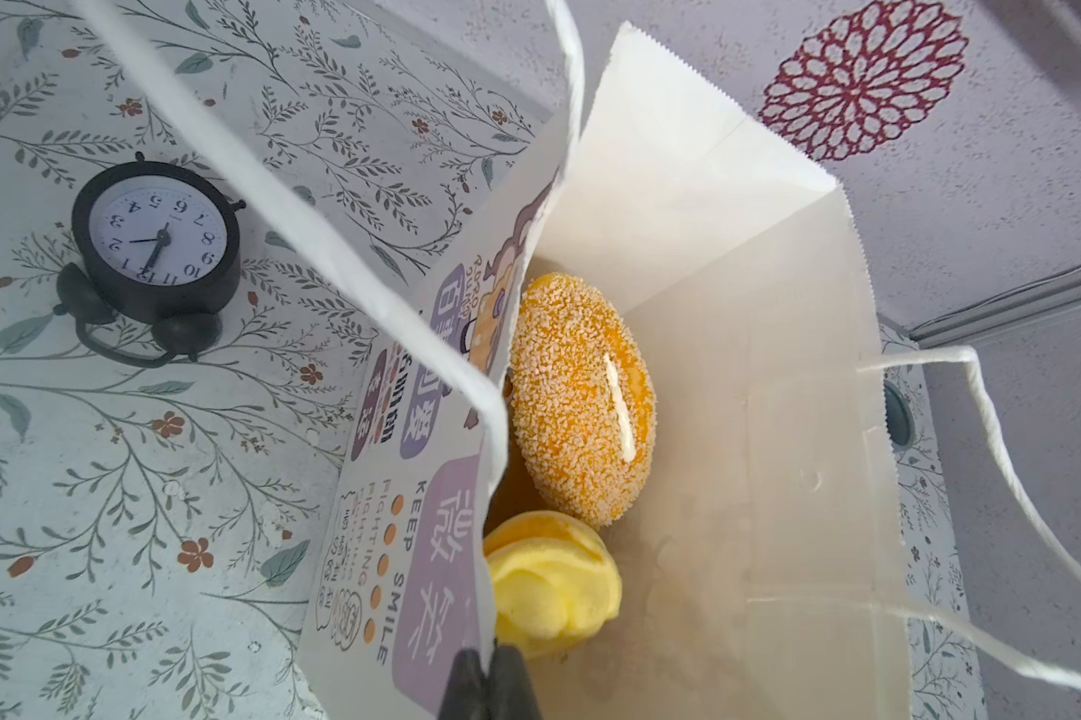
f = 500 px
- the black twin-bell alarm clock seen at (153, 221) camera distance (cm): 30.9
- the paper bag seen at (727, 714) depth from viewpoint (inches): 6.7
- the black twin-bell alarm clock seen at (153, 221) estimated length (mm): 120
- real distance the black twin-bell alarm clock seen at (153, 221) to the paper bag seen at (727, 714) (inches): 14.9
